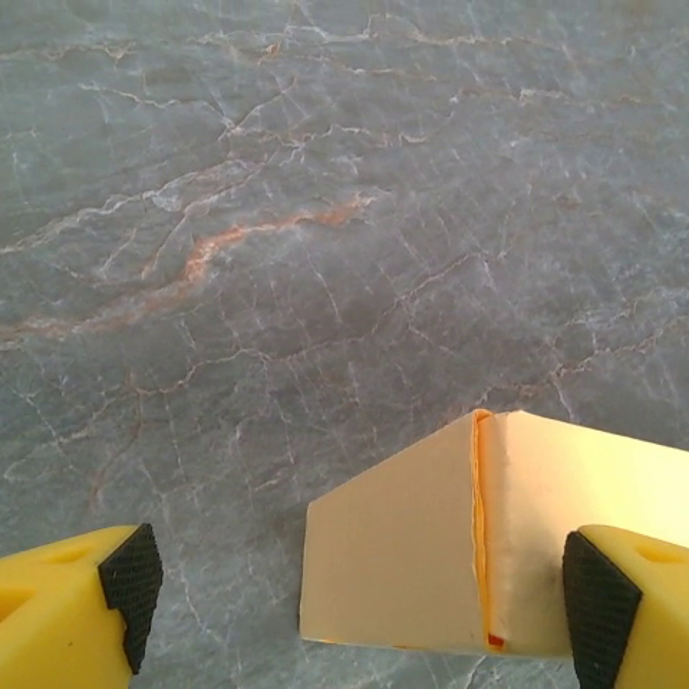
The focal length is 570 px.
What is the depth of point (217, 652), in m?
0.162
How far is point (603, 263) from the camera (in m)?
0.287
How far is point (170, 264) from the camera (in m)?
0.200
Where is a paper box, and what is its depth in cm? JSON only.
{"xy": [432, 553], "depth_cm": 11.1}
